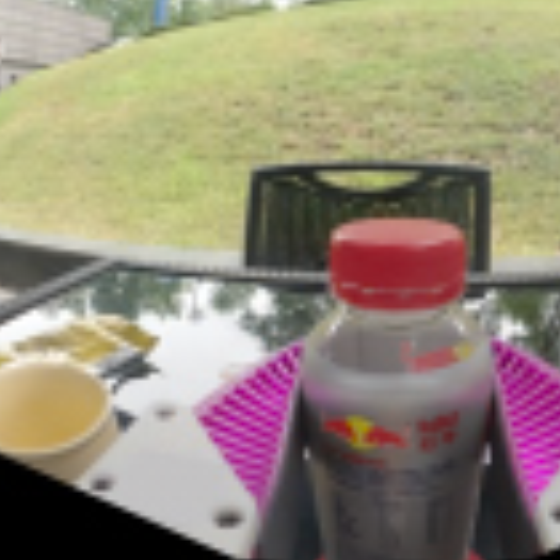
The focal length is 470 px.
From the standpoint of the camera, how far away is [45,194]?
364.5 cm

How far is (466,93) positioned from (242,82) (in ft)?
6.79

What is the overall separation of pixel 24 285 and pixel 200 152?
5.770 ft

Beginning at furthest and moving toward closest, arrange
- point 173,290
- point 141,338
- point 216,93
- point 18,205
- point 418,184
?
point 216,93 → point 18,205 → point 418,184 → point 173,290 → point 141,338

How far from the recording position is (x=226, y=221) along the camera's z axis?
2.95 m

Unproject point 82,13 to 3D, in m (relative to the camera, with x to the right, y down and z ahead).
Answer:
(-3.140, -3.555, 5.602)

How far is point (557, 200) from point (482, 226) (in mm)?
2106

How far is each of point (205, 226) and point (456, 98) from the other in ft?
7.09

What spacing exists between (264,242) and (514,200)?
2185 mm

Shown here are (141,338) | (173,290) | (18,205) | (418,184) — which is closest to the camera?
(141,338)

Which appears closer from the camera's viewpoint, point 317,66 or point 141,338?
point 141,338

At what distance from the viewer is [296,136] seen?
3405mm

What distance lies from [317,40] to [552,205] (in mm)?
3060

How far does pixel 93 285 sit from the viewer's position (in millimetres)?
649

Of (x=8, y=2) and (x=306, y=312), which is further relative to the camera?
(x=8, y=2)

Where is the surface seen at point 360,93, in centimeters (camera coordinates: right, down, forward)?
(63.6, -152.4, 357.5)

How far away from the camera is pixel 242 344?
0.48 meters

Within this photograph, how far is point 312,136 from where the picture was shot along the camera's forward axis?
336.3 centimetres

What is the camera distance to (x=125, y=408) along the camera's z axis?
1.179 feet

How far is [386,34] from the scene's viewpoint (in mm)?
4107

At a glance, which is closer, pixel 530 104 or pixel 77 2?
pixel 530 104

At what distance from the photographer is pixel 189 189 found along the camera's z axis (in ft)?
10.65

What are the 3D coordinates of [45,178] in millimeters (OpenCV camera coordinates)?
(-2192, -749, 3819)
